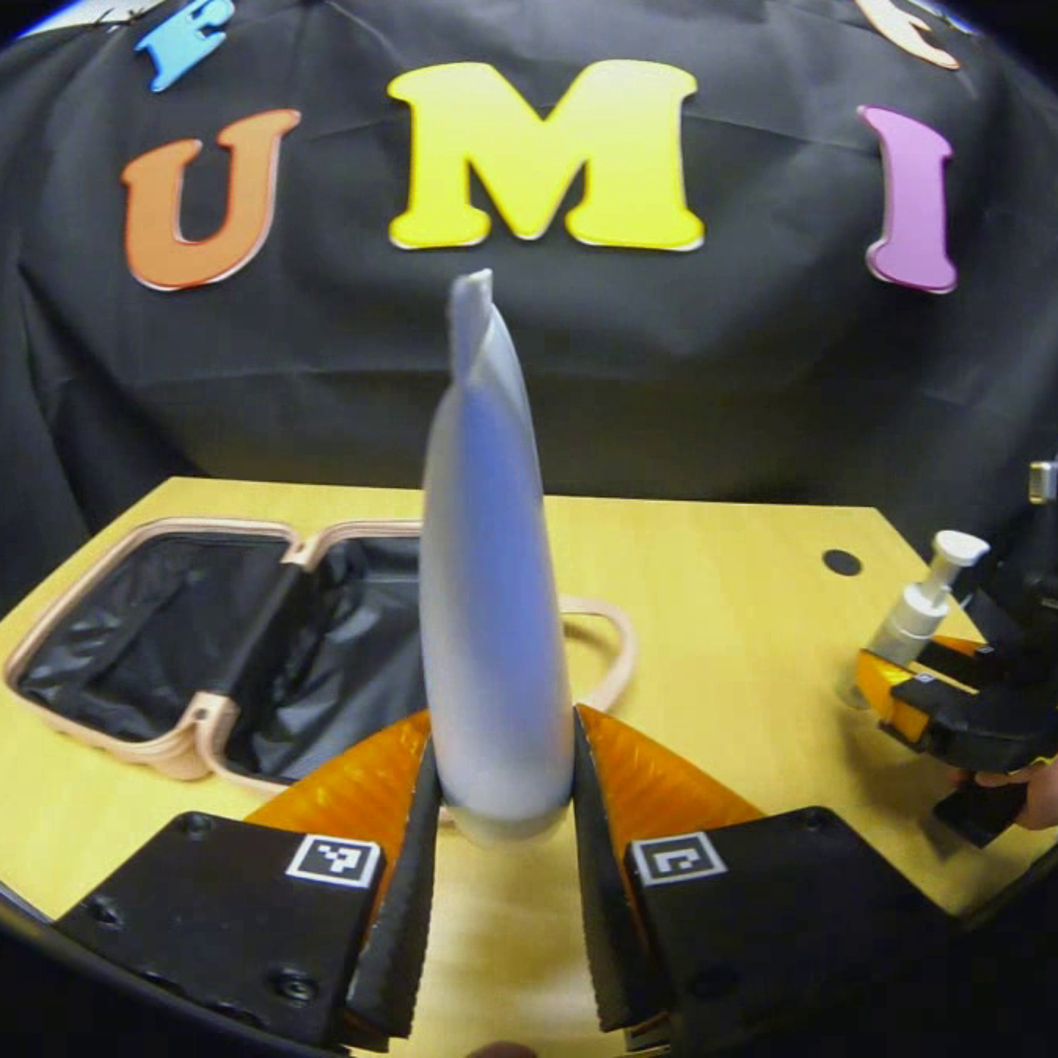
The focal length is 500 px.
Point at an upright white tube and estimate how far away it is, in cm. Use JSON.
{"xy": [493, 586], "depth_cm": 9.4}
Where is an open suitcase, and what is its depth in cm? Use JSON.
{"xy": [206, 656], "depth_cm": 31.5}
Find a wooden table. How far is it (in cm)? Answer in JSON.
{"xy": [740, 619], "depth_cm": 42.6}
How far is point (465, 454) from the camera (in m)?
0.093
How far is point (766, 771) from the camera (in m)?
0.276
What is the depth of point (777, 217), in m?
0.407
